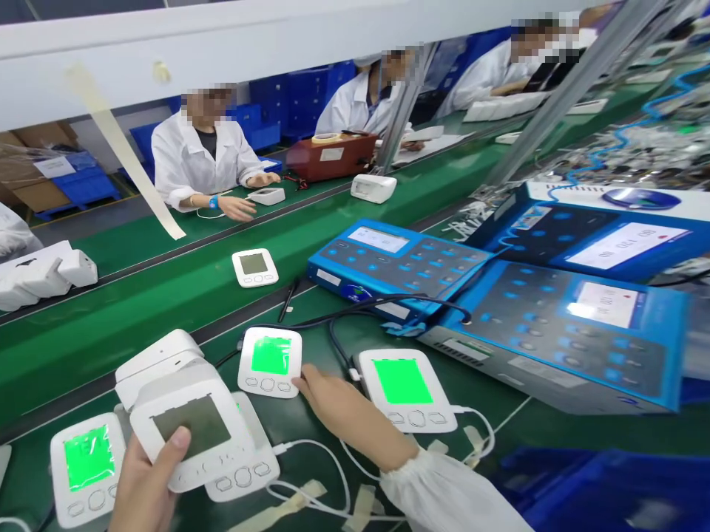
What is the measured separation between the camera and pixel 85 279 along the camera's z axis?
37.9 cm

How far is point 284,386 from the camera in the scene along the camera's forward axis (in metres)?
0.351

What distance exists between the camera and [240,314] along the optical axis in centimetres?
44.7

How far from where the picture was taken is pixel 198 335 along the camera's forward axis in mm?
386

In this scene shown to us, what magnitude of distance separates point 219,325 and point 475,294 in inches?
17.06

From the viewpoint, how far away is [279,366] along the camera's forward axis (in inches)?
14.26

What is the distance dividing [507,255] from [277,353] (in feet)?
1.513

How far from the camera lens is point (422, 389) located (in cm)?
40.7

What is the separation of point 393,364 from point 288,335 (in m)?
0.156

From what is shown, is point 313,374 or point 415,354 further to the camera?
point 415,354

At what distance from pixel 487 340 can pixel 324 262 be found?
263 mm

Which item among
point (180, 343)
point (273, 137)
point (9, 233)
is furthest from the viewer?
point (273, 137)

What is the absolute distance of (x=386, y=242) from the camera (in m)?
0.540

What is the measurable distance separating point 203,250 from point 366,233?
434 mm

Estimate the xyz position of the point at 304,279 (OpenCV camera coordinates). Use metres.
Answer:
(-0.104, 0.040, 0.555)

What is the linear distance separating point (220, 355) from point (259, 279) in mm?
231

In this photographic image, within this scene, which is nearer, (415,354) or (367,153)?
(415,354)

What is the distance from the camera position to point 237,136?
33.29 inches

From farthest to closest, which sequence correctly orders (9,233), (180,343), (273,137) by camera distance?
(273,137), (9,233), (180,343)

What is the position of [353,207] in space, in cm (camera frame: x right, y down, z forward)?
(-0.6, -27.1, 93.6)

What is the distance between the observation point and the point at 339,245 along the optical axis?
0.522 m

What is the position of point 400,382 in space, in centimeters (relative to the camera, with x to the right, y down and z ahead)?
(5.8, 22.0, 40.2)

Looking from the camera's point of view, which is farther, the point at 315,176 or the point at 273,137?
the point at 273,137
